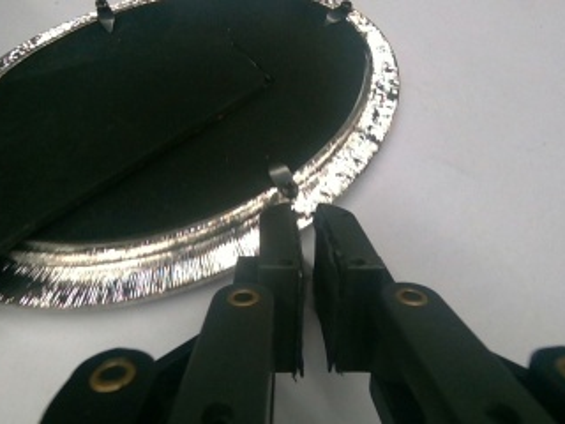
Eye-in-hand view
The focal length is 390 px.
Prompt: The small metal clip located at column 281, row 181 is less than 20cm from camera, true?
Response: Yes

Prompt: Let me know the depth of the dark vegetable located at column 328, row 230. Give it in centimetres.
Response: Not in the image

